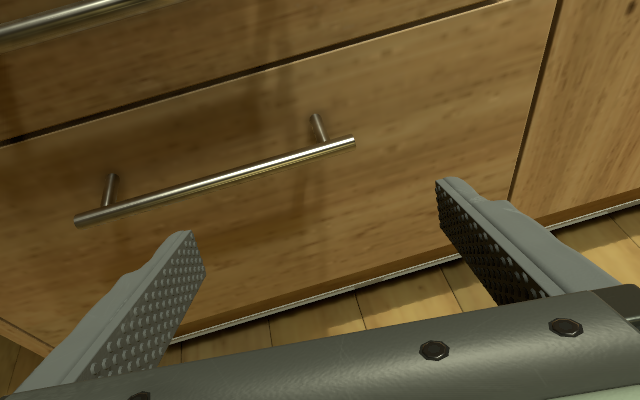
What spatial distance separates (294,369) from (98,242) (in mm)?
342

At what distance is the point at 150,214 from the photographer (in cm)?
34.3

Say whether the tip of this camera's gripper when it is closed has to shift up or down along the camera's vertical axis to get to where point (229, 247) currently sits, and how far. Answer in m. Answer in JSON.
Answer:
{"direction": "down", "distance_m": 0.033}

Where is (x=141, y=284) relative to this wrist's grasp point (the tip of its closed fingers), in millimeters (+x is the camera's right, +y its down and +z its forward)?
(-60, 16, -46)

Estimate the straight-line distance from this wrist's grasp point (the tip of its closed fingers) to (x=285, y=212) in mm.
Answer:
196

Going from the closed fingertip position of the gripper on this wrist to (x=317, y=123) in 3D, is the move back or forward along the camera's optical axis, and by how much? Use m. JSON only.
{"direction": "forward", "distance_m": 0.112}

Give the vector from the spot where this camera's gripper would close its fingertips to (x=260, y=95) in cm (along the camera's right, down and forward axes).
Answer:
(-4.0, -8.7, 10.0)

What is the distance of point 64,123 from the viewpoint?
0.900 feet

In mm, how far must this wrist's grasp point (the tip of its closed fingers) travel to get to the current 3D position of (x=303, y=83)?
139

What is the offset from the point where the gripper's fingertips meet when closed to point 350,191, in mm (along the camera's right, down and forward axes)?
(30, -21, 193)

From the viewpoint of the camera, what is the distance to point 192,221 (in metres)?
0.36

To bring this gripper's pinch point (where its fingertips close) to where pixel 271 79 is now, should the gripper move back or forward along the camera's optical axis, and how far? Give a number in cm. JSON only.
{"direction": "forward", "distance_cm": 9.3}

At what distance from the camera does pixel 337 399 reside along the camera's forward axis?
60 mm

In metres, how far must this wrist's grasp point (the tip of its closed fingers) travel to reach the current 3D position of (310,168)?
0.17

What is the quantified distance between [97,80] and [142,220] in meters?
0.13

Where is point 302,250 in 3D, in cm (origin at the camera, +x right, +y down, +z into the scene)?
(-1.8, 5.3, 42.7)

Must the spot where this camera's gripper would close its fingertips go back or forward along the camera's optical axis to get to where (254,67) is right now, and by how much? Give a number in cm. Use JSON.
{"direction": "forward", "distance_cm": 8.4}

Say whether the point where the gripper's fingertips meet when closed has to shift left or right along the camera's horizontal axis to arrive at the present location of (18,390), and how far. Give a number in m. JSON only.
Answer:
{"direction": "left", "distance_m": 0.070}

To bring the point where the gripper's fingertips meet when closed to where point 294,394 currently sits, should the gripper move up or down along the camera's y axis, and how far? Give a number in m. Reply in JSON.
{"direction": "down", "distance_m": 0.017}

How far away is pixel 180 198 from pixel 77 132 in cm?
8.2
